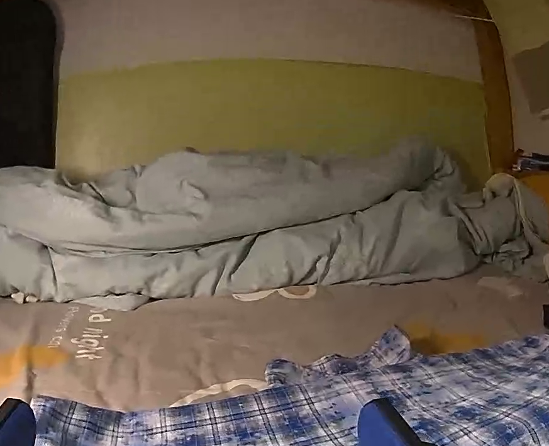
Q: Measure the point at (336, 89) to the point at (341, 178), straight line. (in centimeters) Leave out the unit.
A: 46.0
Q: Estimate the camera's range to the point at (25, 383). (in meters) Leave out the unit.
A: 0.350
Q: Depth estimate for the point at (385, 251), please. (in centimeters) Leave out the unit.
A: 75.0
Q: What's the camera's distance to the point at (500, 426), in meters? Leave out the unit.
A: 0.227
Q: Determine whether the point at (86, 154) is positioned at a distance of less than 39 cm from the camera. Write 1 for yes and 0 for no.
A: 0
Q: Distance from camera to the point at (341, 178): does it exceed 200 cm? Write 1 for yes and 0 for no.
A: 0
